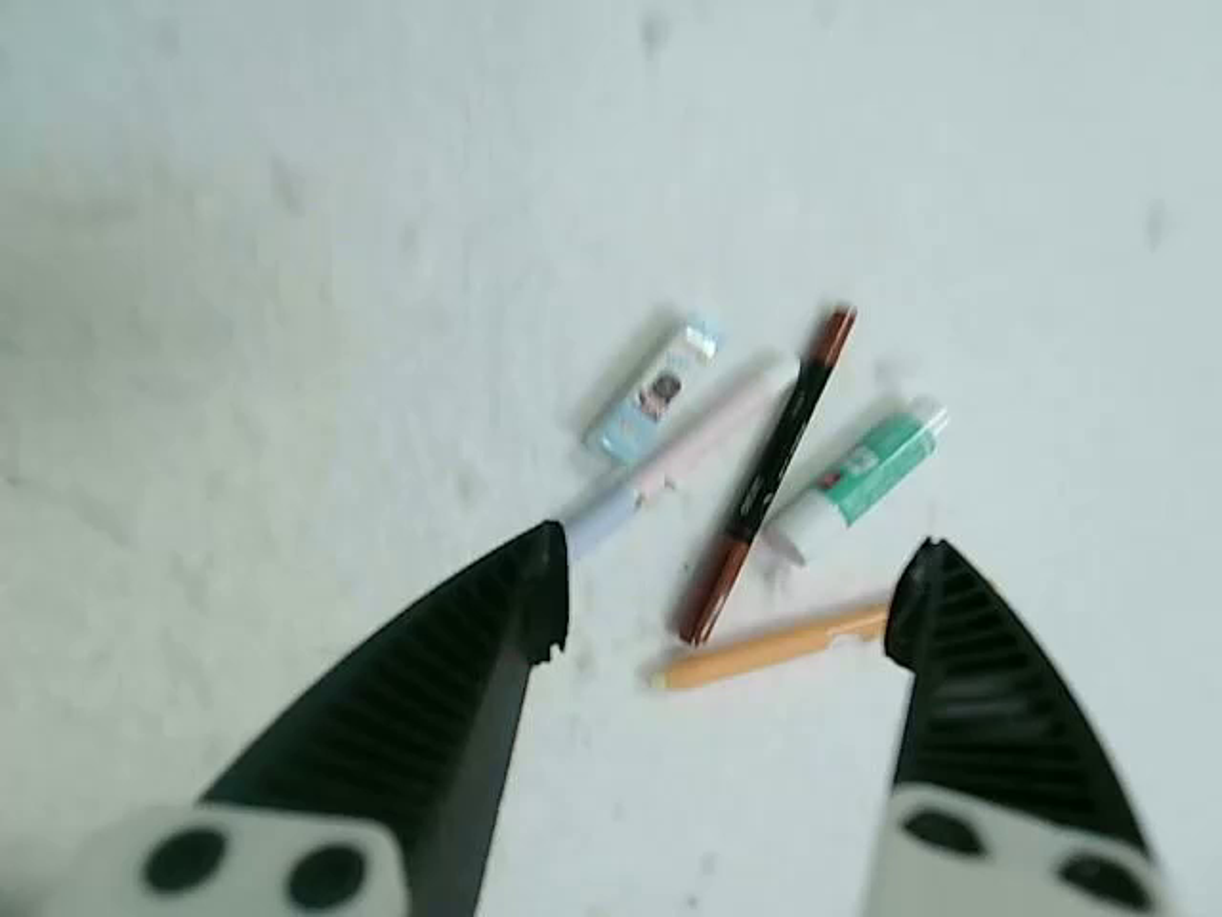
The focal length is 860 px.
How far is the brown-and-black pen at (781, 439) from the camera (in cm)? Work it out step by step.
True size ~ 13.9 cm
Endpoints: (686, 641), (845, 306)
Apparent size = sqrt((845 - 686)**2 + (641 - 306)**2) = 371 px
Distance = focal length * true size / apparent size = 860 * 13.9 / 371 = 32.2 cm
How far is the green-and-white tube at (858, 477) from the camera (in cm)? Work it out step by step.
True size ~ 2.0 cm
Endpoints: (842, 459), (878, 499)
Apparent size = sqrt((878 - 842)**2 + (499 - 459)**2) = 54 px
Distance = focal length * true size / apparent size = 860 * 2.0 / 54 = 31.9 cm
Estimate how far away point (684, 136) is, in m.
0.318
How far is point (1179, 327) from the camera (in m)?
0.365
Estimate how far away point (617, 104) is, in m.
0.313
